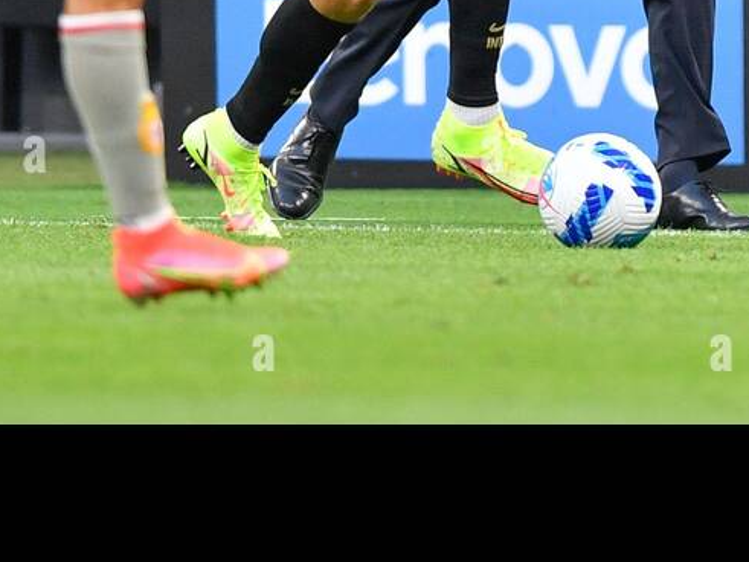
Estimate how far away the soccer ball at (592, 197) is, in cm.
805.5
